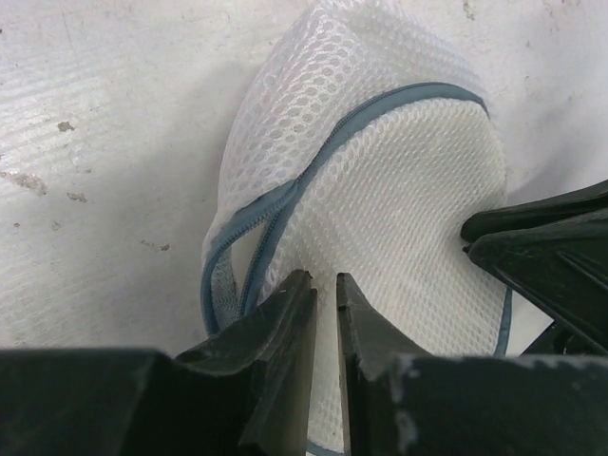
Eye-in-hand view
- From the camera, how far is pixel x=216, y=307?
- That's 14.6cm.
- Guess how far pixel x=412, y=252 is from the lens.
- Somewhere near 18.7cm.
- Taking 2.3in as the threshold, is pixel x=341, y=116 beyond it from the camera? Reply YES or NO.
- YES
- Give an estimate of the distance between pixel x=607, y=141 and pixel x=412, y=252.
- 24.8cm
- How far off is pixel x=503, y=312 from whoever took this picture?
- Depth: 21.8cm.
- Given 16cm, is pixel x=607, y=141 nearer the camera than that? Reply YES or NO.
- NO
